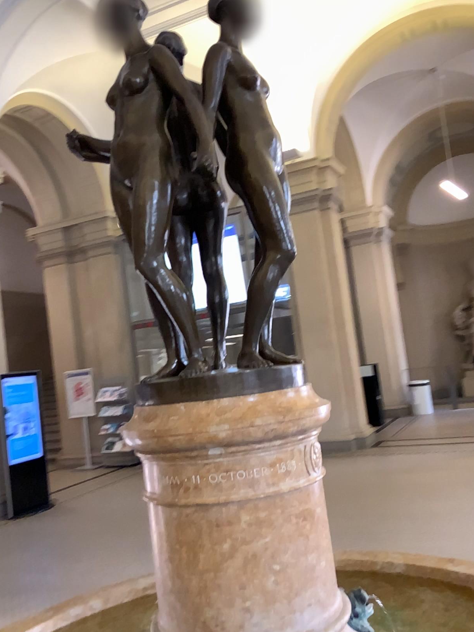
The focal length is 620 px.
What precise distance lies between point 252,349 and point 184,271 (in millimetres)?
294

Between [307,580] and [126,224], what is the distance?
0.93 m

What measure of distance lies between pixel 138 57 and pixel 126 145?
22 centimetres

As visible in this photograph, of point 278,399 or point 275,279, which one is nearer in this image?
point 278,399

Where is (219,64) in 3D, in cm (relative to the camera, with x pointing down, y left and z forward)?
(-62, 4, 155)

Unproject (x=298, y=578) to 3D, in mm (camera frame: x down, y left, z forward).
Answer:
(589, -139, 1390)

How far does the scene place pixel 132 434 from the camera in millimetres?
1473

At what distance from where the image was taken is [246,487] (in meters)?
1.37

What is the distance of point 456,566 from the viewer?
6.80 feet

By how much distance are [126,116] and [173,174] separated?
18 cm

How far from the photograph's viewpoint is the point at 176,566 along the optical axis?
4.60 feet

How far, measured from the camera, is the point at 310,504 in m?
1.45

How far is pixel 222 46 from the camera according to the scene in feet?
5.17

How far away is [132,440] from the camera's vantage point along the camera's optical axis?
148 cm

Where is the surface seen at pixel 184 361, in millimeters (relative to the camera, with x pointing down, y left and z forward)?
(109, 124, 1480)

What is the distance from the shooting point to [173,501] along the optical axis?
1.41 meters

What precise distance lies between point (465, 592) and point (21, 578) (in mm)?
1634

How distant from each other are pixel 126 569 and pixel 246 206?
1646 millimetres

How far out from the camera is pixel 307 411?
1436mm
